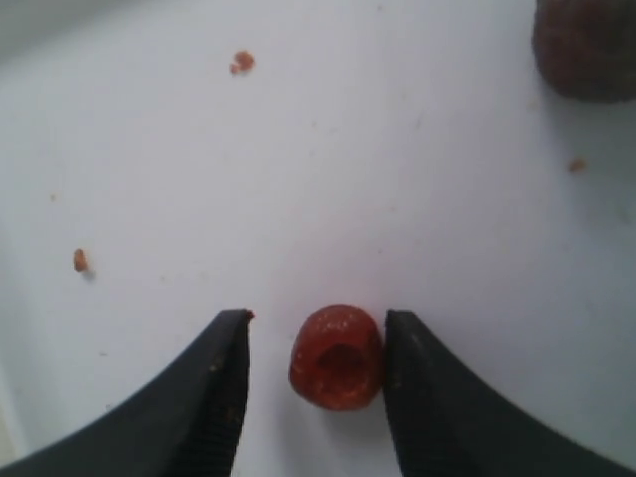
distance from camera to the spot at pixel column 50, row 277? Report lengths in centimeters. 15.7 cm
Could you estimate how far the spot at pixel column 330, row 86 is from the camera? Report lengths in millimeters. 119 mm
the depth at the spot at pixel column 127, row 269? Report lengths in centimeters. 14.7 cm
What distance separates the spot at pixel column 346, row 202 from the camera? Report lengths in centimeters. 12.3 cm
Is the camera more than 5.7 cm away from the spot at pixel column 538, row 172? yes
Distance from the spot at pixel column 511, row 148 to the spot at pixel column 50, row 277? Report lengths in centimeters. 14.0 cm
